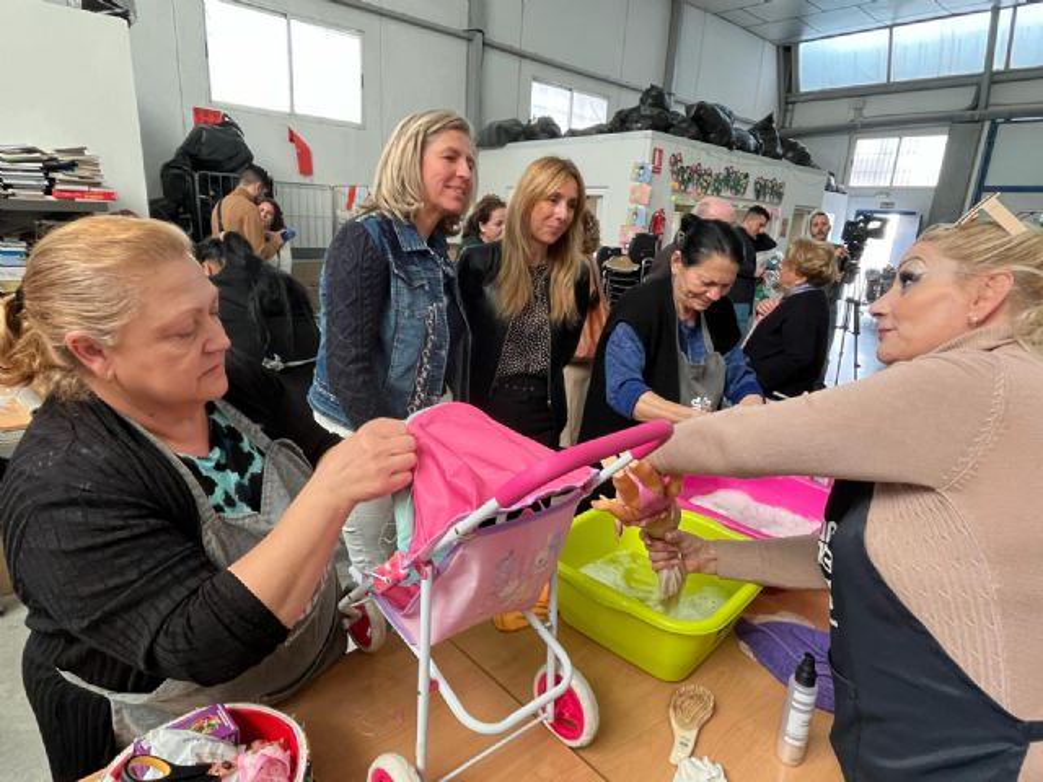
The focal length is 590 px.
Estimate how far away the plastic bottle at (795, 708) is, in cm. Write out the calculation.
Edges: (808, 652), (788, 765)
Actual size across the line of sight ≈ 18.4 cm
Apparent size = √((808 − 788)² + (765 − 652)²) = 115 px
Distance from the camera = focal length × actual size / apparent size = 590 × 18.4 / 115 = 94.4 cm
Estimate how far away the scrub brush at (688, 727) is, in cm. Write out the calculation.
Edges: (707, 688), (669, 762)
Actual size across the line of sight ≈ 14.1 cm
Apparent size = √((707 − 669)² + (762 − 688)²) = 83 px
Distance from the camera = focal length × actual size / apparent size = 590 × 14.1 / 83 = 100.2 cm
